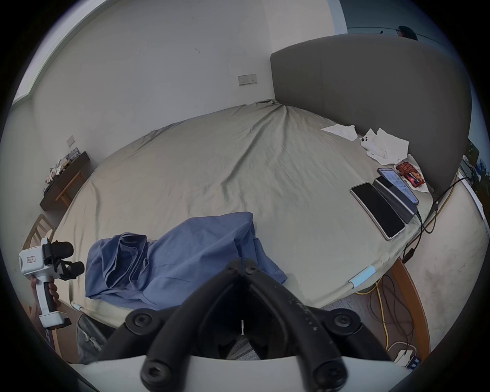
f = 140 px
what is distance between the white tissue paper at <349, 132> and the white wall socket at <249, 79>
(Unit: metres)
That's roughly 1.082 m.
